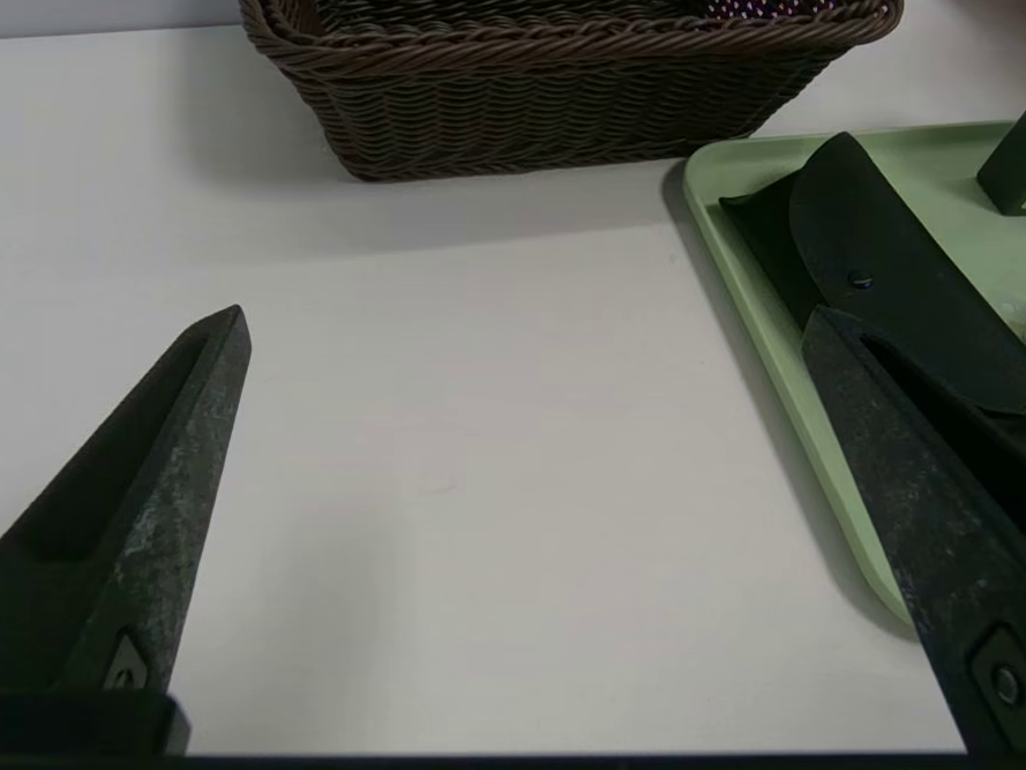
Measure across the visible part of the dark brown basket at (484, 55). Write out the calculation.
Real span ≈ 24.9 cm
Opposite edges: (270, 59), (832, 59)
Apparent span = 832 - 270 = 562 px
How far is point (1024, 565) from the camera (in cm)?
7.1
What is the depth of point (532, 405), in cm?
31.6
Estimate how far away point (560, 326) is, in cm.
34.0
